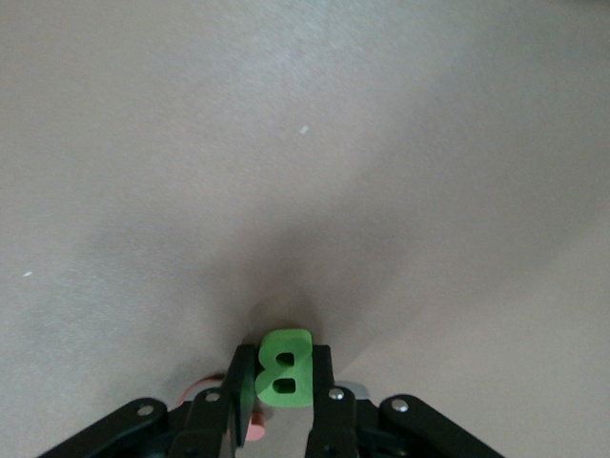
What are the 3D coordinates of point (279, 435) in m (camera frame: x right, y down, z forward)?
(-0.013, 0.094, 0.168)

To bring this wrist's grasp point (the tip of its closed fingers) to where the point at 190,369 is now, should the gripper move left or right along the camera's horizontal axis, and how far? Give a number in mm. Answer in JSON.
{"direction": "left", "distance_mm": 40}

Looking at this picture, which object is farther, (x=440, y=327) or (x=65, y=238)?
(x=440, y=327)

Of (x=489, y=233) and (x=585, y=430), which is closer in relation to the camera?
(x=489, y=233)

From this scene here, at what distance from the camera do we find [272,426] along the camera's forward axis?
16.7 centimetres

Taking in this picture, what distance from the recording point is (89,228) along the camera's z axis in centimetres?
14.4

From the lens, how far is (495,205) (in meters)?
0.155

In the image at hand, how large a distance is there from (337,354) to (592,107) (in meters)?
0.149

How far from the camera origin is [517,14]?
141 mm

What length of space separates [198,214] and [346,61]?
82 millimetres

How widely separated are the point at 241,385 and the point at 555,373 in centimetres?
14.8

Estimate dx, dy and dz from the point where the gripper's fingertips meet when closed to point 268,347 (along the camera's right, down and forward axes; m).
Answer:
(-0.005, -0.013, -0.016)

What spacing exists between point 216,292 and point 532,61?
0.157m

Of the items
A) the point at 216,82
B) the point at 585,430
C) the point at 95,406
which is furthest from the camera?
the point at 585,430

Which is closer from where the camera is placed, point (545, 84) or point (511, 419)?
point (545, 84)

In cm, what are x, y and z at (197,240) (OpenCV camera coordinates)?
(-4.4, 0.4, 14.8)

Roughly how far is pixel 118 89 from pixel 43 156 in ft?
0.126

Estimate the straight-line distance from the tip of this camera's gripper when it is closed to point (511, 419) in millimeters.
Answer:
115

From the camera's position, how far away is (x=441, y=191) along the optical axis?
0.152m

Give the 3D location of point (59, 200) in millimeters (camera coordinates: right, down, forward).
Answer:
(-96, -11, 141)

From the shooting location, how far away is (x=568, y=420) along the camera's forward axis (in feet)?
0.587

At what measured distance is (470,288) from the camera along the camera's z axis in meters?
0.162

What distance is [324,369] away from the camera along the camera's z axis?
0.135 m

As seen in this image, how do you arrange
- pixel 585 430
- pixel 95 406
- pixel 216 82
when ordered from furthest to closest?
pixel 585 430 > pixel 95 406 > pixel 216 82

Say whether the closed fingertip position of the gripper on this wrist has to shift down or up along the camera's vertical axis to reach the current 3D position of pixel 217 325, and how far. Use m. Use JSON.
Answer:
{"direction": "up", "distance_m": 0.019}

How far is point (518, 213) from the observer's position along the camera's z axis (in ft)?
0.514
